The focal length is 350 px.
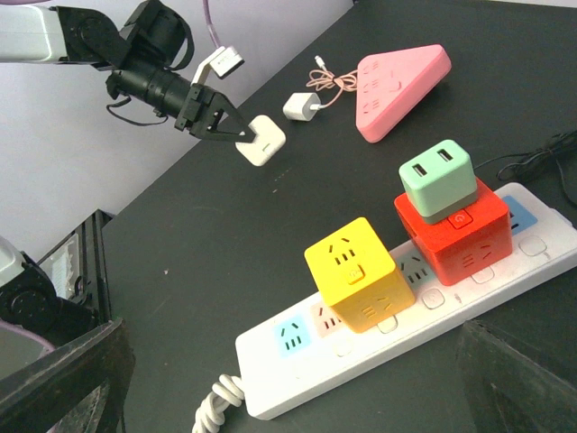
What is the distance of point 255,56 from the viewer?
733 mm

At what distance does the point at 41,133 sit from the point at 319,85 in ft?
1.671

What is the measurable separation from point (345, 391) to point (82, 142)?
65.0 centimetres

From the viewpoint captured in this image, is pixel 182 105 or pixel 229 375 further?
pixel 182 105

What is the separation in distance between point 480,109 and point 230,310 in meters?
0.371

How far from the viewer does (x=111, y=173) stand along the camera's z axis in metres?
0.731

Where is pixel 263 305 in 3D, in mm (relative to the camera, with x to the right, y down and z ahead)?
(-24, 99, 398)

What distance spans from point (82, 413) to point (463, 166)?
0.731 feet

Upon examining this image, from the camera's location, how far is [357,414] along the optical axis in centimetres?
28.9

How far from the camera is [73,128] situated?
2.153ft

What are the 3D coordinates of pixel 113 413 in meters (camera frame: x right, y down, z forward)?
(-0.043, 0.049, 0.087)

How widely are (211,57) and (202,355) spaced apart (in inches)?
14.74

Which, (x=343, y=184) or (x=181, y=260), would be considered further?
(x=181, y=260)

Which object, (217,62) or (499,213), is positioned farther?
(217,62)

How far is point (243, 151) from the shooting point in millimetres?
512

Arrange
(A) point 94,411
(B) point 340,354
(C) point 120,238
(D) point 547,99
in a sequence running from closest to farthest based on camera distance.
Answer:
(A) point 94,411 < (B) point 340,354 < (D) point 547,99 < (C) point 120,238

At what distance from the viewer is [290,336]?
0.327m

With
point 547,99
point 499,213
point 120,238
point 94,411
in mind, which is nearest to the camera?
point 94,411

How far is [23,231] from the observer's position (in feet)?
2.351

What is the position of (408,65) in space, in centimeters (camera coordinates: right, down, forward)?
(15.4, -18.9, 43.6)

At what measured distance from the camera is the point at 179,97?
1.558 ft

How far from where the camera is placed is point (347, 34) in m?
0.647

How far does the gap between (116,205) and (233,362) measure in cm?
53.7
